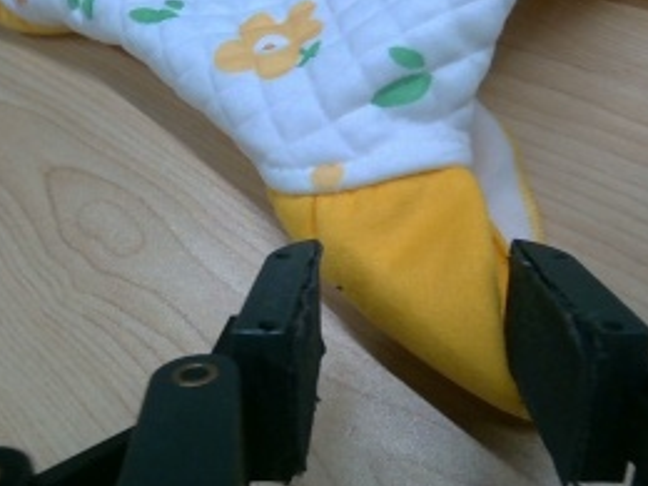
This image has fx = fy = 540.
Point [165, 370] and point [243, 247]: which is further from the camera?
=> Point [243, 247]
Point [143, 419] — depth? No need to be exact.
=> Approximately 62 millimetres
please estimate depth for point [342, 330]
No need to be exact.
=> Approximately 127 millimetres
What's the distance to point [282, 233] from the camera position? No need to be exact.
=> Approximately 145 millimetres
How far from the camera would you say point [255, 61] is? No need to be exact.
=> Approximately 142 millimetres
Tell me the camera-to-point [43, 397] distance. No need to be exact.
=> Approximately 127 millimetres
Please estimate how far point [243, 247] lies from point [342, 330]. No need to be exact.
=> Approximately 36 millimetres
